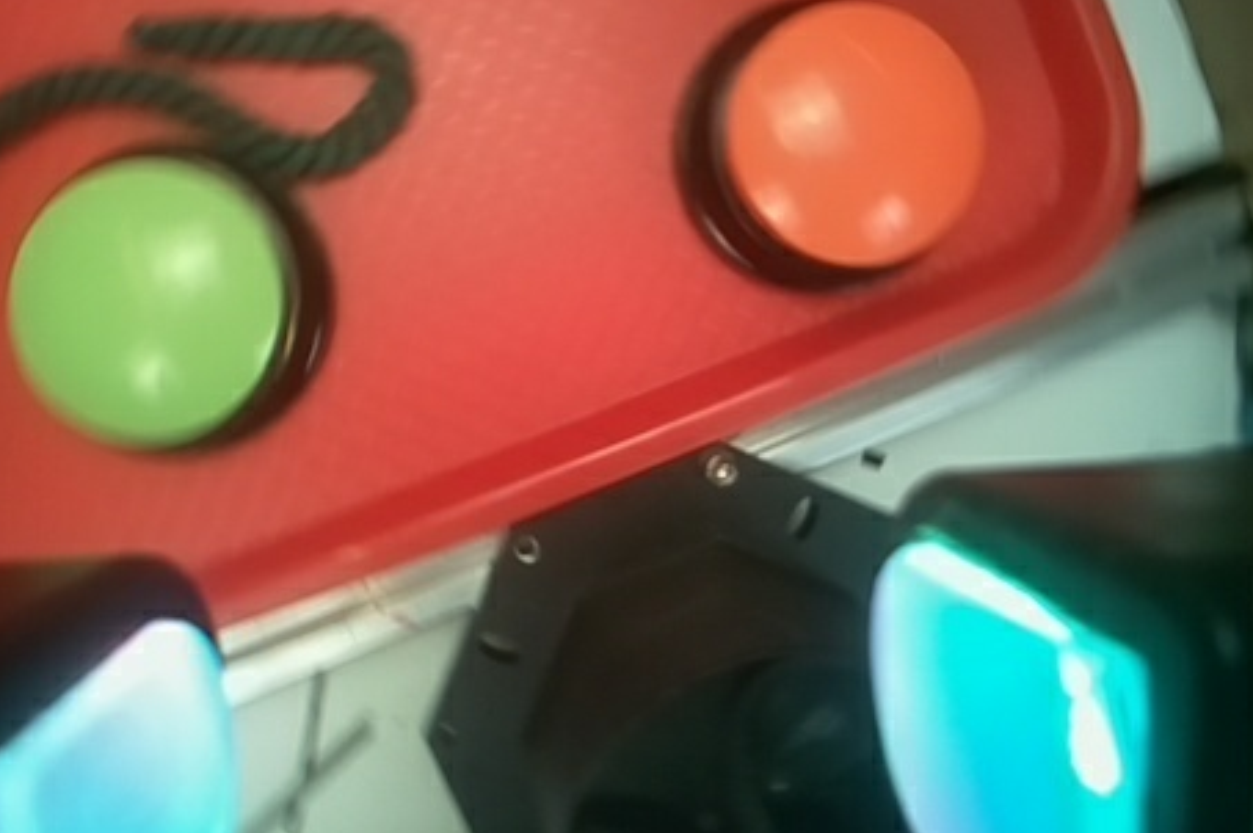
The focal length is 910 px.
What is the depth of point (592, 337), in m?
0.271
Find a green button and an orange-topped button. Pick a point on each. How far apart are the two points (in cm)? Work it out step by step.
Green button: at (150, 277), depth ≈ 22.4 cm
Orange-topped button: at (837, 128), depth ≈ 24.0 cm
Difference across the image ≈ 18.0 cm
Depth difference = 24.0 - 22.4 = 1.6 cm
Straight-line distance = √(difference across the image² + depth difference²) = √(18.0² + 1.6²) = 18.1 cm
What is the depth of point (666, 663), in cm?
19.5
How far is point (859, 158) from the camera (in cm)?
24.1
